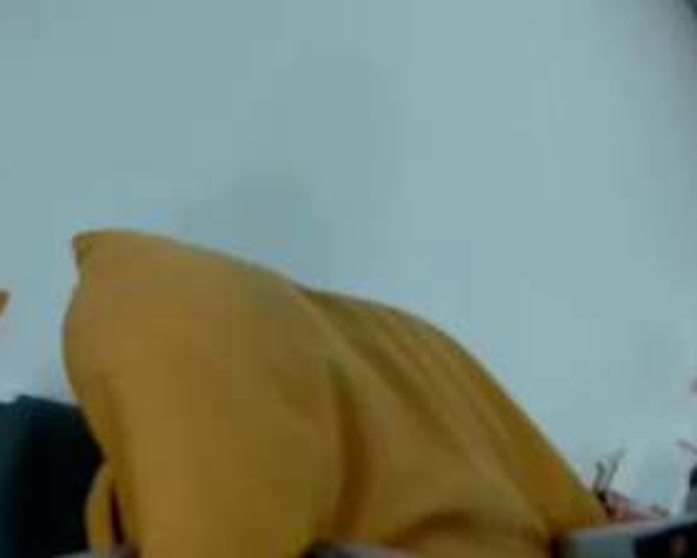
Input: Checking: how far is the surface at (x=307, y=145) from my camera right now? Tell me briefly.
Output: 21.2 in.
Input: I'd like the distance from the camera to the surface at (x=197, y=38). Tell me briefly.
Output: About 18.0 in.
Input: How far does the surface at (x=51, y=235) lie from the point of view of this shot? Tell me briefly.
Output: The surface at (x=51, y=235) sits about 14.6 in away.
Input: What depth does the camera see the surface at (x=65, y=133) at? Tell me briefly.
Output: Looks like 15.0 in.
Input: Could you figure out which of the surface at (x=511, y=240) and the surface at (x=31, y=327) is farther away? Tell me briefly.
Output: I think the surface at (x=511, y=240).
